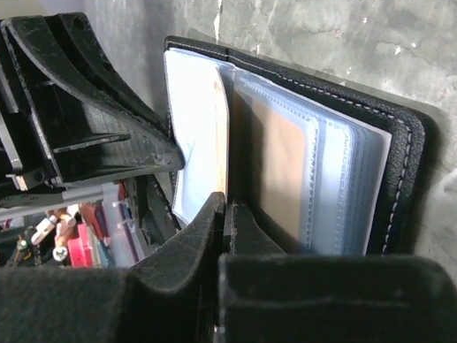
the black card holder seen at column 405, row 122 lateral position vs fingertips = Right by 4.1 centimeters.
